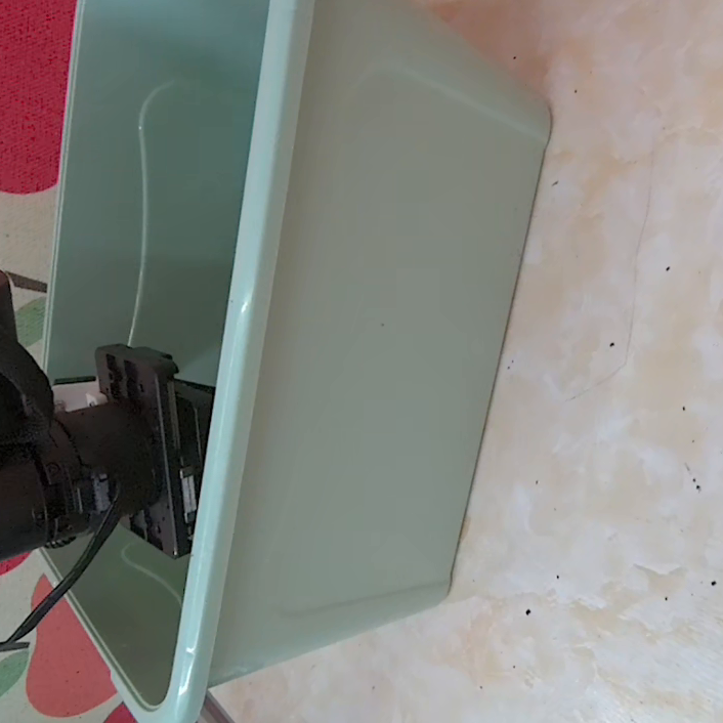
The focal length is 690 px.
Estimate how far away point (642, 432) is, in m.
0.356
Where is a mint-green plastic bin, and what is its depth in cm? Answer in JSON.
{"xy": [302, 156], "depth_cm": 27.3}
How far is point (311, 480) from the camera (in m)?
0.329
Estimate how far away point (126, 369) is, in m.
0.355
